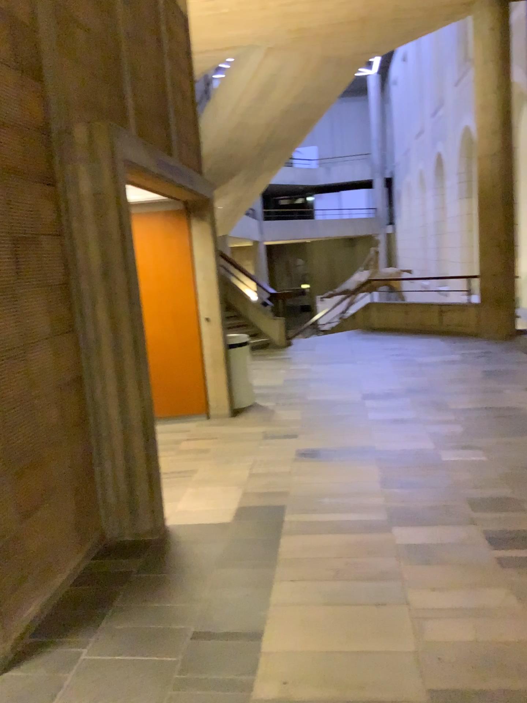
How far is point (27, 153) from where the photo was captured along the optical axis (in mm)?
2697

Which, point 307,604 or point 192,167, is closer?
point 307,604

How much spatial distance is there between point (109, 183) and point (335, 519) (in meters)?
2.23

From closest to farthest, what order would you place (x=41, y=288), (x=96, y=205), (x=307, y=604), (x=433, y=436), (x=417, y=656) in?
(x=417, y=656), (x=307, y=604), (x=41, y=288), (x=96, y=205), (x=433, y=436)

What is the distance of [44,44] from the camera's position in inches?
113

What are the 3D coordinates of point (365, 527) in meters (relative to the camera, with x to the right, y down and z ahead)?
(0.56, 1.01, 3.21)

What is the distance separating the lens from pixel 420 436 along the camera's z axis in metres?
4.60

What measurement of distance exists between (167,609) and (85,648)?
1.22ft

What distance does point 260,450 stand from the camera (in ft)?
15.2

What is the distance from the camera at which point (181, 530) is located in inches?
131

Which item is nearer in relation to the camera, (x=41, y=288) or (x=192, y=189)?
(x=41, y=288)

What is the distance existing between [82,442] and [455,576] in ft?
6.47

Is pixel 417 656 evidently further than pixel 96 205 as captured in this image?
No

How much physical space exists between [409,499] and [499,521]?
545 millimetres

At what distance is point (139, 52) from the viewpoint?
4230mm

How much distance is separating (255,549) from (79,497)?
3.14 feet

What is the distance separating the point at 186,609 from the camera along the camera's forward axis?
101 inches

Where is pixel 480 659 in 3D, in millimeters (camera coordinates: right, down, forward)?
(794, 1148, 2131)

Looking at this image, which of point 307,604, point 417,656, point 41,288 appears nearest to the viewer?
point 417,656

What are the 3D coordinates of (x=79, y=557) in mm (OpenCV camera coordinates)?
(-931, 1088, 2979)

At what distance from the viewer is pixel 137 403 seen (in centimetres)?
322

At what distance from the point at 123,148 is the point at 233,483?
7.39 feet

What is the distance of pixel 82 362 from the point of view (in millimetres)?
3174
